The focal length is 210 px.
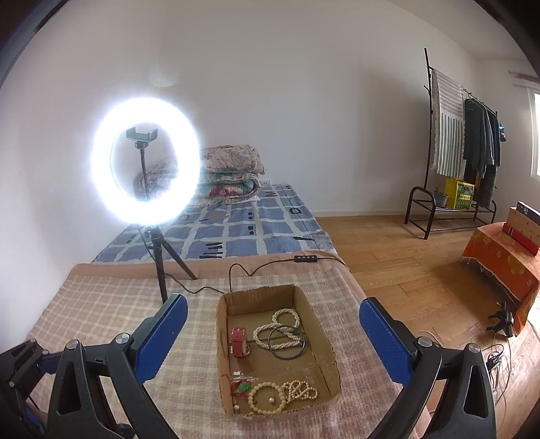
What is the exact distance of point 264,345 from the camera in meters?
0.355

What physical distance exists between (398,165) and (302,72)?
1222 mm

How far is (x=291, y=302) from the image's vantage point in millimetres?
450

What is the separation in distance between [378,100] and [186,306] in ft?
6.634

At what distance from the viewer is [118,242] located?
804 millimetres

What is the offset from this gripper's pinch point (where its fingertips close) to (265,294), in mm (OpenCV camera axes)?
(-15, 93, 306)

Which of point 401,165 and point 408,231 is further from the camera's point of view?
point 401,165

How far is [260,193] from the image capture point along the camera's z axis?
139.4cm

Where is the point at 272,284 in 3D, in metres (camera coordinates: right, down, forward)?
(0.001, 0.129, 0.529)

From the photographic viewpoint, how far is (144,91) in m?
0.983

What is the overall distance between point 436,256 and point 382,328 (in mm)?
1579

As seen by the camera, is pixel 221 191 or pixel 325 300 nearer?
pixel 325 300

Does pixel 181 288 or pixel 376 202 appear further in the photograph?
pixel 376 202

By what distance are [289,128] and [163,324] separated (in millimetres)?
1662

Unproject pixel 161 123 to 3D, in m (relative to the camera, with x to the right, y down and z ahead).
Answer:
(-0.205, -0.207, 0.306)

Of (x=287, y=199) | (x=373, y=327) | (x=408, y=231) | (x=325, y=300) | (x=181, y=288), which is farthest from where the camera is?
(x=408, y=231)

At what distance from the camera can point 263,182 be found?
1.657 m

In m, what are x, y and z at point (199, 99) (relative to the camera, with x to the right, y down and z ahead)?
(-0.564, -1.059, 1.306)

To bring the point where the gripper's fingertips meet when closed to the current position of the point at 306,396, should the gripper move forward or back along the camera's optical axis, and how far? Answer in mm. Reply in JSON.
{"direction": "forward", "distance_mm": 123}

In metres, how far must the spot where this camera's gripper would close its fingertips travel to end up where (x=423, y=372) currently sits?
0.099

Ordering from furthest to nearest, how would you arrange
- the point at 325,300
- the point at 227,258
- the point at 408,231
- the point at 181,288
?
the point at 408,231 → the point at 227,258 → the point at 181,288 → the point at 325,300

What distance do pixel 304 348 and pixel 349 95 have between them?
1.804 meters

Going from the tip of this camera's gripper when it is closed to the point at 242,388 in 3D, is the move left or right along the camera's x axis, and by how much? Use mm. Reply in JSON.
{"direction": "left", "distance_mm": 49}

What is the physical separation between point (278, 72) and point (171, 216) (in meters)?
1.518

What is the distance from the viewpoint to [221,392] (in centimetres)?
22.2

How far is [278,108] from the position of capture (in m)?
1.403

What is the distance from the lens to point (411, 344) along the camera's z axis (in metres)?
0.061
